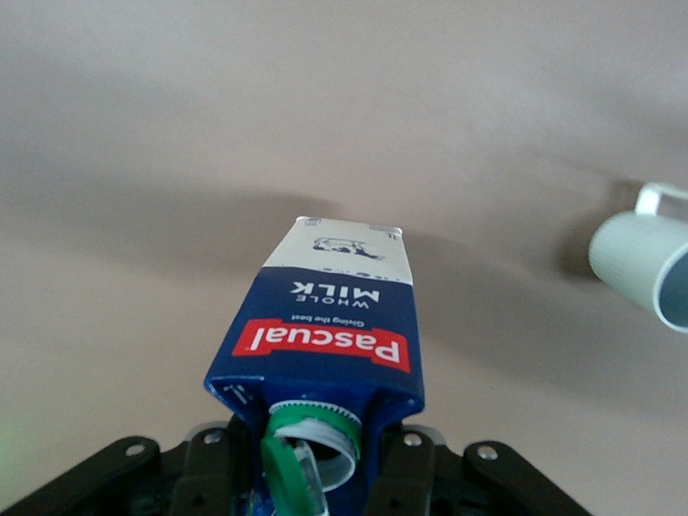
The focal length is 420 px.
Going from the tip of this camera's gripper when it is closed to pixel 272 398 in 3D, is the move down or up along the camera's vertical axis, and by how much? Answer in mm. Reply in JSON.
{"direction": "up", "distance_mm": 21}

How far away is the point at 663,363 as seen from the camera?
0.453 metres

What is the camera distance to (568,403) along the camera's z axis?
0.468 metres

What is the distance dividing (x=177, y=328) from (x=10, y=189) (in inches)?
7.67

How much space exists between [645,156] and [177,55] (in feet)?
1.383

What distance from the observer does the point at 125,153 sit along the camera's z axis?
14.44 inches

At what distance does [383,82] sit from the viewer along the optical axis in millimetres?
353

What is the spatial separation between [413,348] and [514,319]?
0.323 m

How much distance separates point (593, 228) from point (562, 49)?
165 mm

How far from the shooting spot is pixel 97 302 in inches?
16.32

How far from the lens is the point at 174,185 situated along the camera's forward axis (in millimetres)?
377

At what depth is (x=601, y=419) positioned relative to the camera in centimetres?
47.6

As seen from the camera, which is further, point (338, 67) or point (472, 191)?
point (472, 191)

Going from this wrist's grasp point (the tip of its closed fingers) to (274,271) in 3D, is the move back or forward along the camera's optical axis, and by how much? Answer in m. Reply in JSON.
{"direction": "forward", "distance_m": 0.032}

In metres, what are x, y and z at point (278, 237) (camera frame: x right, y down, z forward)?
(-0.065, -0.024, 0.395)

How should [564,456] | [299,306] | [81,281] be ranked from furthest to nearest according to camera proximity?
1. [564,456]
2. [81,281]
3. [299,306]

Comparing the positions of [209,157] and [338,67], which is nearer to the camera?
[338,67]

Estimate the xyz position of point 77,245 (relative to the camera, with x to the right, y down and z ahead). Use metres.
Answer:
(-0.257, -0.016, 0.394)

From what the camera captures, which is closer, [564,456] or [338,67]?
[338,67]

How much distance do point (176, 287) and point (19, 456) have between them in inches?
11.68

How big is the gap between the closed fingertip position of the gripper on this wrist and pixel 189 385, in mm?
335

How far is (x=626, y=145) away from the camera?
37.4 centimetres

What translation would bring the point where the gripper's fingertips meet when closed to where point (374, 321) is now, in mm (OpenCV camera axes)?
(21, -40, -6)

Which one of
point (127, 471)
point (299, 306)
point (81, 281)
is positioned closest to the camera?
point (127, 471)

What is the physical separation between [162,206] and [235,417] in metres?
0.304

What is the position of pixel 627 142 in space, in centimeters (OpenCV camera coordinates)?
(25.3, -10.9, 37.3)

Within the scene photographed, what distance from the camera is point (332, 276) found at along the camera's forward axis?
0.644 ft
